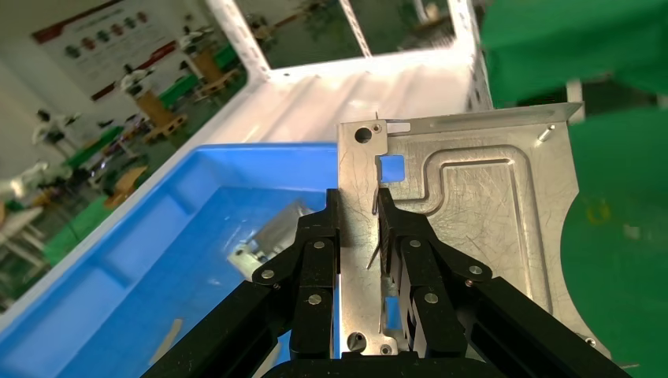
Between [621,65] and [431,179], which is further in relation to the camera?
[621,65]

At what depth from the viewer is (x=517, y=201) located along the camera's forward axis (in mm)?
176

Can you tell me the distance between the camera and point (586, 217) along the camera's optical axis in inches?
23.73

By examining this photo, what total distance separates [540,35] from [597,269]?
4.076 ft

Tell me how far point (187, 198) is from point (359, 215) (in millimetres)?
359

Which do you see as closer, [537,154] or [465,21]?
[537,154]

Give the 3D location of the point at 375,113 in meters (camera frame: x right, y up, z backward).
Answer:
(0.067, 0.132, -0.568)

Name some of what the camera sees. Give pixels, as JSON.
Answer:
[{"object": "plate", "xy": [488, 213]}]

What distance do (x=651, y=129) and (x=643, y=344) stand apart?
0.477m

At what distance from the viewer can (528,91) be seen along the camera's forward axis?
5.116ft

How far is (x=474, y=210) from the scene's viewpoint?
179mm

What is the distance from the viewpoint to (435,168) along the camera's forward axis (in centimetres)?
18.5

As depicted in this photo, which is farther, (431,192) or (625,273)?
(625,273)

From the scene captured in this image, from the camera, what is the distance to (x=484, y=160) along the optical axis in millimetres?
183

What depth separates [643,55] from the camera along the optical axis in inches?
51.40

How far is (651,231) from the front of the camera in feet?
1.756

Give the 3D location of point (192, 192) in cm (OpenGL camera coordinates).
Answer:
(-19.2, 0.1, -46.1)

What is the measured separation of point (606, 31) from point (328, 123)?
4.463 feet
